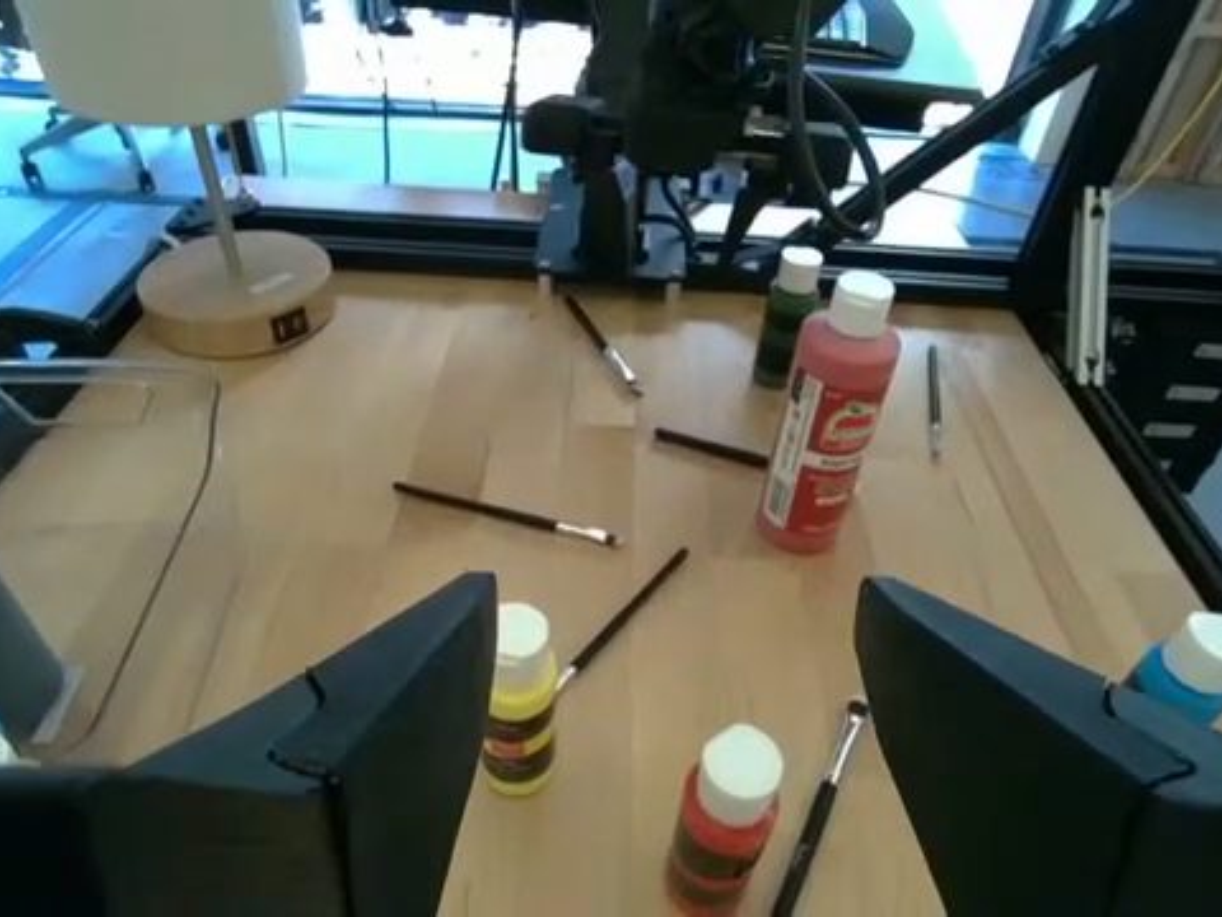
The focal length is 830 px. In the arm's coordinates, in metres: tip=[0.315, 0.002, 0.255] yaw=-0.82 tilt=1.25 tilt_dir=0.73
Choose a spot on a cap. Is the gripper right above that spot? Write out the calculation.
Cap: pixel (739, 767)
Going straight down, the gripper lands: below the picture
Error right in the picture: about 0.047 m
Error up in the picture: about 0.077 m
Picture right, in the arm's axes = (cos(yaw), sin(yaw)) = (cos(-0.82), sin(-0.82)) = (0.682, -0.731)
Picture up, in the arm's axes = (-sin(yaw), cos(yaw)) = (0.731, 0.682)
Move = error right * picture right + error up * picture up = 0.047 * (0.682, -0.731) + 0.077 * (0.731, 0.682) = (0.088, 0.018) m
Goal = tip + move = (0.315, 0.002) + (0.088, 0.018) = (0.403, 0.020) m
Distance to move = sqrt(0.088^2 + 0.018^2) = 0.090 m
Lined up (within 0.02 m)? 0.090 >= 0.02, so no
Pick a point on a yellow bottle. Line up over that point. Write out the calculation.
Yellow bottle: pixel (520, 739)
Going straight down, the gripper lands: below the picture
Error right in the picture: about -0.028 m
Error up in the picture: about 0.116 m
Picture right, in the arm's axes = (cos(yaw), sin(yaw)) = (cos(-0.82), sin(-0.82)) = (0.682, -0.731)
Picture up, in the arm's axes = (-sin(yaw), cos(yaw)) = (0.731, 0.682)
Move = error right * picture right + error up * picture up = -0.028 * (0.682, -0.731) + 0.116 * (0.731, 0.682) = (0.066, 0.100) m
Goal = tip + move = (0.315, 0.002) + (0.066, 0.100) = (0.381, 0.102) m
Distance to move = sqrt(0.066^2 + 0.100^2) = 0.120 m
Lined up already (within 0.02 m)? 0.120 >= 0.02, so no
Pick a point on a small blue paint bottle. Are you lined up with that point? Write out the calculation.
Small blue paint bottle: pixel (1192, 671)
Going straight down, the gripper lands: below the picture
Error right in the picture: about 0.239 m
Error up in the picture: about 0.130 m
Picture right, in the arm's axes = (cos(yaw), sin(yaw)) = (cos(-0.82), sin(-0.82)) = (0.682, -0.731)
Picture up, in the arm's axes = (-sin(yaw), cos(yaw)) = (0.731, 0.682)
Move = error right * picture right + error up * picture up = 0.239 * (0.682, -0.731) + 0.130 * (0.731, 0.682) = (0.258, -0.086) m
Goal = tip + move = (0.315, 0.002) + (0.258, -0.086) = (0.573, -0.084) m
Distance to move = sqrt(0.258^2 + (-0.086)^2) = 0.272 m
Lined up (within 0.02 m)? 0.272 >= 0.02, so no
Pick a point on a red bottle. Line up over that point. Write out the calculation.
Red bottle: pixel (849, 347)
Going straight down, the gripper lands: below the picture
Error right in the picture: about 0.119 m
Error up in the picture: about 0.274 m
Picture right, in the arm's axes = (cos(yaw), sin(yaw)) = (cos(-0.82), sin(-0.82)) = (0.682, -0.731)
Picture up, in the arm's axes = (-sin(yaw), cos(yaw)) = (0.731, 0.682)
Move = error right * picture right + error up * picture up = 0.119 * (0.682, -0.731) + 0.274 * (0.731, 0.682) = (0.281, 0.100) m
Goal = tip + move = (0.315, 0.002) + (0.281, 0.100) = (0.596, 0.102) m
Distance to move = sqrt(0.281^2 + 0.100^2) = 0.298 m
Lined up already (within 0.02 m)? 0.298 >= 0.02, so no
